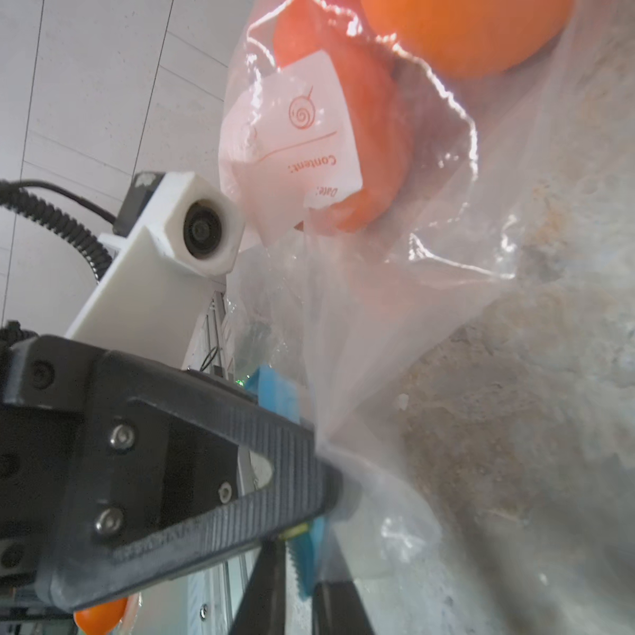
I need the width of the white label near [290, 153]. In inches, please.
Approximately 2.2 inches.
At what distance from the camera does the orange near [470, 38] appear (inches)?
Approximately 4.4 inches.
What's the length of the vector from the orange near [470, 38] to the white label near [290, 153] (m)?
Approximately 0.069 meters.
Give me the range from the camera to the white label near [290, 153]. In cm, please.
Approximately 14.4 centimeters.
